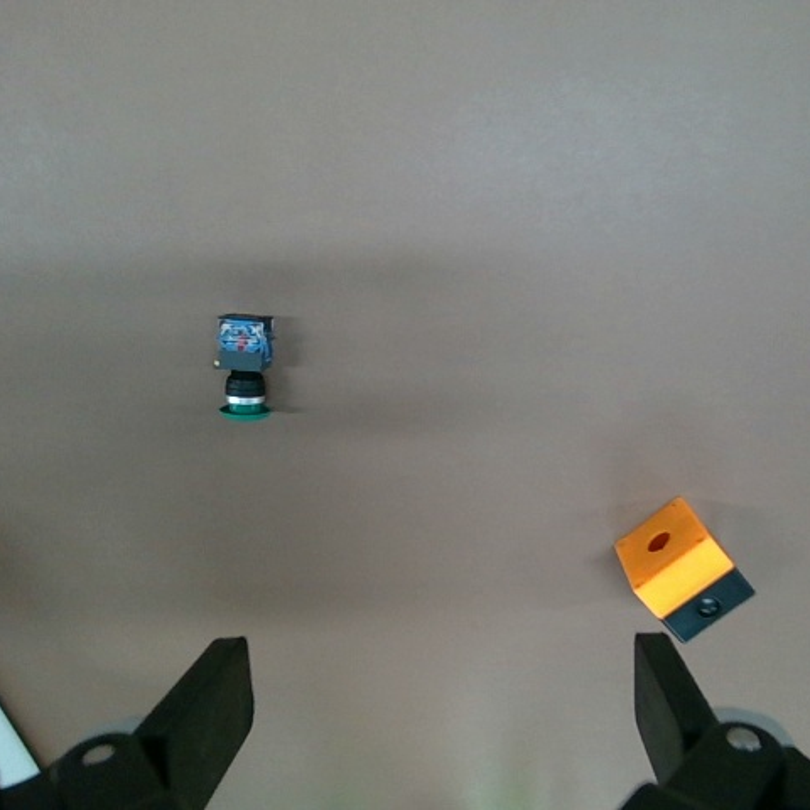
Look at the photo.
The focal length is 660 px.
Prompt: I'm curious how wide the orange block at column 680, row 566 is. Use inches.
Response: 2.9 inches.

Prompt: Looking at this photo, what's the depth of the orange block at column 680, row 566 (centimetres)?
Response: 49.1 centimetres.

